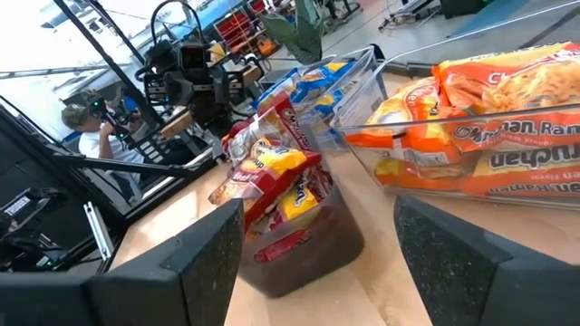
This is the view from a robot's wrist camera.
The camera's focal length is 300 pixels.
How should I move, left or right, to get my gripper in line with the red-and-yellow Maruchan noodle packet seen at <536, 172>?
right
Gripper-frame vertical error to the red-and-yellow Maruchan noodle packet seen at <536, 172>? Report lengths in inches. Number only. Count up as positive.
-1.0
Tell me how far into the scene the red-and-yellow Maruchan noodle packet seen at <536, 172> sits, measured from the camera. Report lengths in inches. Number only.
8.3
